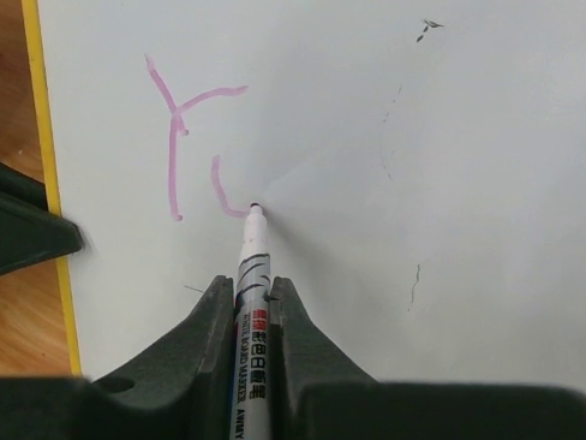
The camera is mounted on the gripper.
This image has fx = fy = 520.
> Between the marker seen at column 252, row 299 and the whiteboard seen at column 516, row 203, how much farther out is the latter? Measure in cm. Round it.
4cm
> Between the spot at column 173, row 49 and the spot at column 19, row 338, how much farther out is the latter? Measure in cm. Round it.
16cm
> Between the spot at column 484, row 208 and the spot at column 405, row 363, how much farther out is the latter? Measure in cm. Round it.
4cm
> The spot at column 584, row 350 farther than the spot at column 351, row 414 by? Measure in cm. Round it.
15cm
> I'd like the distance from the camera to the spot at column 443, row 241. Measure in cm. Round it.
18cm
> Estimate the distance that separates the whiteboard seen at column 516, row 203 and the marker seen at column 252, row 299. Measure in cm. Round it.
10cm
